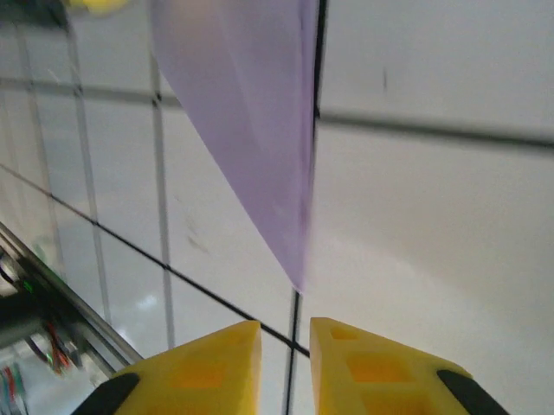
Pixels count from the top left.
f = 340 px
Between the paper plane at (251, 112) and the point at (418, 44), the one closer to the camera is the point at (418, 44).
The point at (418, 44) and the paper plane at (251, 112) sit about 7 cm from each other.
Straight-line distance, the point at (505, 79) to the point at (278, 276): 11 cm.
In terms of distance to the camera, between the point at (122, 192) and the point at (278, 276) the larger belongs to the point at (122, 192).
The actual distance between the point at (126, 122) and the point at (122, 192) is close to 5 cm.
